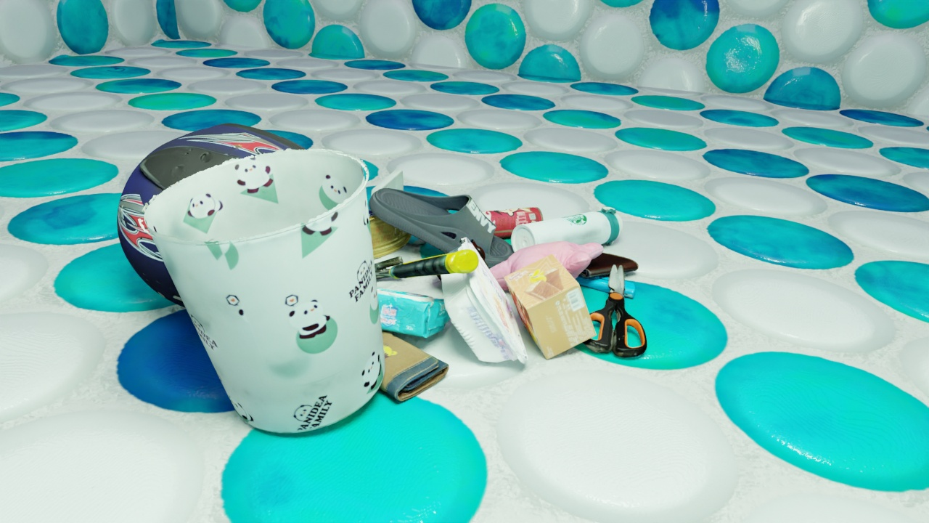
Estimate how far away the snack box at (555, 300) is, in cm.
90.7
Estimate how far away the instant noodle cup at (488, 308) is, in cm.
89.8
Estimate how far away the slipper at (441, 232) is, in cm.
113.0
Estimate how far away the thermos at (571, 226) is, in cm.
119.0
